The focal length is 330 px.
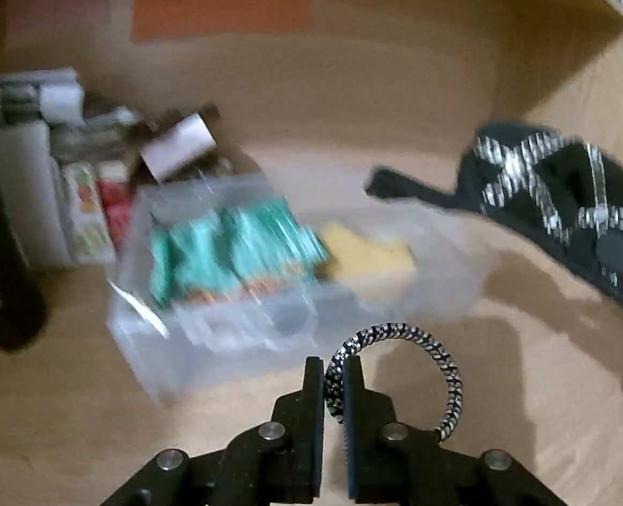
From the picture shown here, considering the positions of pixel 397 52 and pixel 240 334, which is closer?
pixel 240 334

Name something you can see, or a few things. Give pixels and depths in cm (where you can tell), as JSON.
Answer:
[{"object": "cap", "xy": [561, 194], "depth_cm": 10.5}, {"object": "clear plastic box", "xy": [227, 323]}, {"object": "black-and-white braided hair tie", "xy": [443, 361]}]

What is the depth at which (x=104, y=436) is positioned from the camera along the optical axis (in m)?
0.15

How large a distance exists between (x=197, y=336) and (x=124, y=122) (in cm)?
20.5

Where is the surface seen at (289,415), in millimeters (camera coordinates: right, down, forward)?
(-6, 44, 82)

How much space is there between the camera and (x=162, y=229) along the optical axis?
0.28 m

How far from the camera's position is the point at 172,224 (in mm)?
281

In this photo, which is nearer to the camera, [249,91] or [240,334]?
[240,334]

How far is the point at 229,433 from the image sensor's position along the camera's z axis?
0.17 meters

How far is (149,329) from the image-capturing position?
0.471 feet

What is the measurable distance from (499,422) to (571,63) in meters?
0.44

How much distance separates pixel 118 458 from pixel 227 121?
1.163 ft

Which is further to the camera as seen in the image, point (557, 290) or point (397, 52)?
point (397, 52)

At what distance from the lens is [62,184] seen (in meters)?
0.23

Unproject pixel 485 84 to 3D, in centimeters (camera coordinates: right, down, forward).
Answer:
(26.1, -27.0, 41.5)

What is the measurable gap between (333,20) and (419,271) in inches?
12.75

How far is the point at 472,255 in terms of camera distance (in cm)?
23.8

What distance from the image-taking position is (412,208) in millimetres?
310
